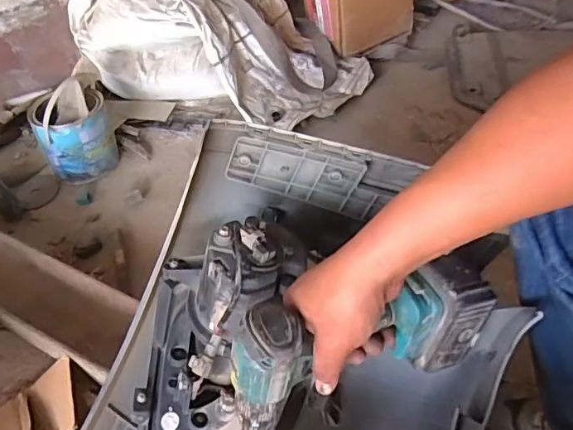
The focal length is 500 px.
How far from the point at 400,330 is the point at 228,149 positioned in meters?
0.269

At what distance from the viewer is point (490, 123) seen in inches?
14.86

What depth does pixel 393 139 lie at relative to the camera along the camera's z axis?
1.152 metres

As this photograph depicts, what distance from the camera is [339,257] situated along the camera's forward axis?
43.7 centimetres

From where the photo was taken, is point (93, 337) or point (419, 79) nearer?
point (93, 337)

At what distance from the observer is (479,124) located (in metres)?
0.386

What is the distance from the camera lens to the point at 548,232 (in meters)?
0.440

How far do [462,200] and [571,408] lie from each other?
31.5 cm

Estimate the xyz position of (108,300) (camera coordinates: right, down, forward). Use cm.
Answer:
(-29.1, 13.7, 79.4)

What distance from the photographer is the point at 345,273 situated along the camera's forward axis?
41.9cm

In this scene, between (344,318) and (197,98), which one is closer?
(344,318)

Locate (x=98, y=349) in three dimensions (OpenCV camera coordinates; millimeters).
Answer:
(-292, 204, 757)

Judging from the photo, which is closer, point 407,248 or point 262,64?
point 407,248

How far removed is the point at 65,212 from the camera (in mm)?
998

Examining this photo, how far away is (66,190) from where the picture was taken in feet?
3.400

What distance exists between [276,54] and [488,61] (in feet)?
1.733

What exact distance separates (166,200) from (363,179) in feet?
1.714

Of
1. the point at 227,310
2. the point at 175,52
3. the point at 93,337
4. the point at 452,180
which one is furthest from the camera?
the point at 175,52

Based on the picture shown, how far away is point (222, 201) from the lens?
0.656 metres

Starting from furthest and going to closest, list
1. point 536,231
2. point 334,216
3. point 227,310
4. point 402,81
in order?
1. point 402,81
2. point 334,216
3. point 227,310
4. point 536,231

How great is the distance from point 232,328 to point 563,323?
32.3 centimetres

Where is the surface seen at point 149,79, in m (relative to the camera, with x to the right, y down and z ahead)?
(-0.339, -0.334, 1.159)

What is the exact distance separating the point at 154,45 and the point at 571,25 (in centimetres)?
108.4
